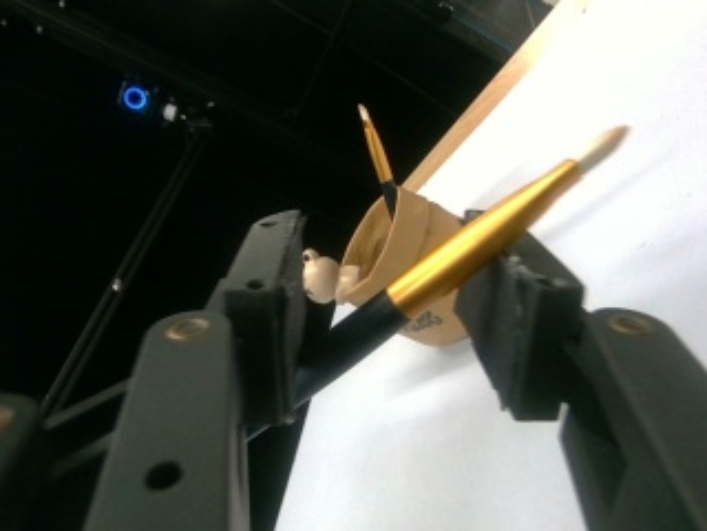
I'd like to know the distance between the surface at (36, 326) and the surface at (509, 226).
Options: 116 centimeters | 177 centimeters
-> 116 centimeters
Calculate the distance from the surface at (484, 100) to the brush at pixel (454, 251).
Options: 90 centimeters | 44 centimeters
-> 44 centimeters
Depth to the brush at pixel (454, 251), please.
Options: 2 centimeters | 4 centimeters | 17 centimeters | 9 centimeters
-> 9 centimeters
